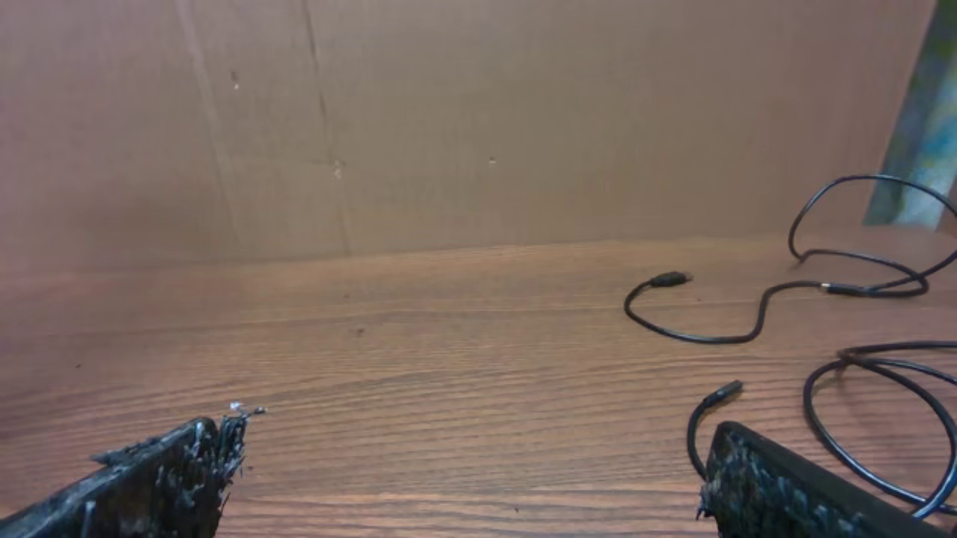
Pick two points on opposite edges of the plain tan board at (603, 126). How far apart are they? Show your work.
Actual size ≈ 65.1 cm
Edge pixels: (332, 126), (890, 126)
Apparent size = 890 − 332 = 558 px
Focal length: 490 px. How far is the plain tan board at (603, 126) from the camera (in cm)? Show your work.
Distance = focal length × actual size / apparent size = 490 × 65.1 / 558 = 57.2 cm
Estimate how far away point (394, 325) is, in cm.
48.0
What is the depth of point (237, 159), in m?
0.595
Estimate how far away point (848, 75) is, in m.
0.535
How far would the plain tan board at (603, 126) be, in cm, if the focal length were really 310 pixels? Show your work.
Distance = focal length × actual size / apparent size = 310 × 65.1 / 558 = 36.2 cm
